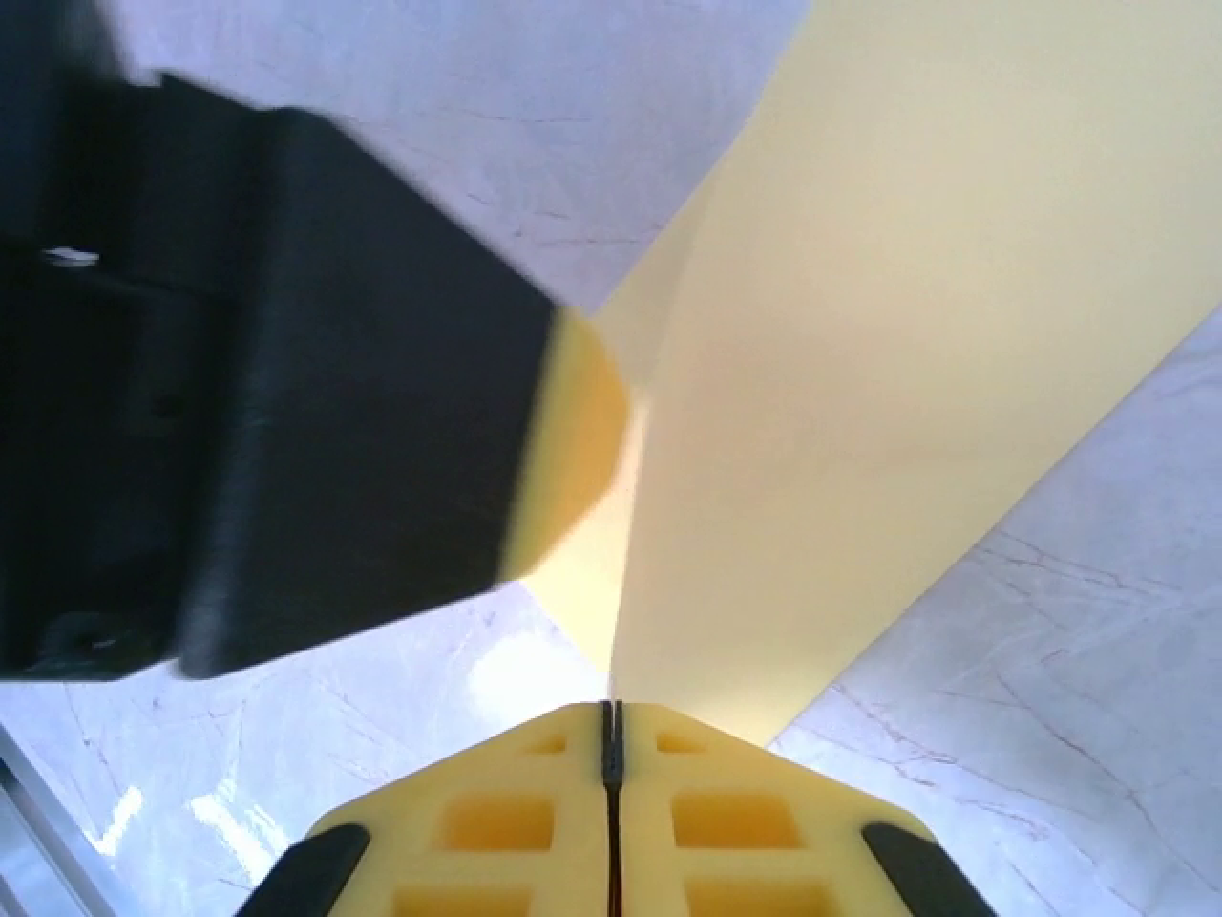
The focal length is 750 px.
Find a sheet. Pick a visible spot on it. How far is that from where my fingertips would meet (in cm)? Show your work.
Where the fingertips would meet: pixel (613, 744), depth ≈ 9.3 cm
Sheet: pixel (917, 344), depth ≈ 15.4 cm
Forward = object depth - fingertip depth = 15.4 - 9.3 = 6.1 cm
Right of the fingertips ≈ 6.3 cm
Down from the fingertips ≈ -5.9 cm
Distance = √(forward² + right² + down²) = √(6.1² + 6.3² + (-5.9)²) = 10.6 cm
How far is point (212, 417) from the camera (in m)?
0.081
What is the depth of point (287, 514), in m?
0.080
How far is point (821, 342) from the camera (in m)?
0.162
